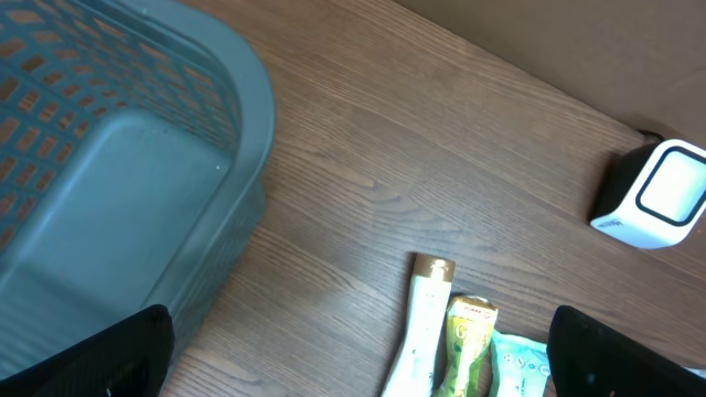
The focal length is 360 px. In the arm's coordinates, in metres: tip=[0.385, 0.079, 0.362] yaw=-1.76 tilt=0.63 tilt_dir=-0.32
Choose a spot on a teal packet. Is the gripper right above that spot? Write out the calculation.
Teal packet: at (521, 360)
Spot straight below the gripper: (324, 274)
Error right in the image: about 0.241 m
Error up in the image: about -0.099 m
Image right, in the arm's axes = (cos(yaw), sin(yaw)) = (cos(-1.76), sin(-1.76)) = (-0.188, -0.982)
Image up, in the arm's axes = (-sin(yaw), cos(yaw)) = (0.982, -0.188)
Move = error right * image right + error up * image up = 0.241 * (-0.188, -0.982) + (-0.099) * (0.982, -0.188) = (-0.143, -0.218) m
New position = tip + move = (0.385, 0.079) + (-0.143, -0.218) = (0.242, -0.139) m
Distance to move = sqrt((-0.143)^2 + (-0.218)^2) = 0.261 m
Lined up (within 0.02 m)? 0.261 >= 0.02, so no
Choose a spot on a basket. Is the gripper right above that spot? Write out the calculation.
Basket: at (118, 98)
Spot straight below the gripper: (324, 274)
Error right in the image: about -0.245 m
Error up in the image: about 0.198 m
Image right, in the arm's axes = (cos(yaw), sin(yaw)) = (cos(-1.76), sin(-1.76)) = (-0.188, -0.982)
Image up, in the arm's axes = (-sin(yaw), cos(yaw)) = (0.982, -0.188)
Move = error right * image right + error up * image up = -0.245 * (-0.188, -0.982) + 0.198 * (0.982, -0.188) = (0.240, 0.203) m
New position = tip + move = (0.385, 0.079) + (0.240, 0.203) = (0.625, 0.282) m
Distance to move = sqrt(0.240^2 + 0.203^2) = 0.314 m
Lined up (within 0.02 m)? 0.314 >= 0.02, so no
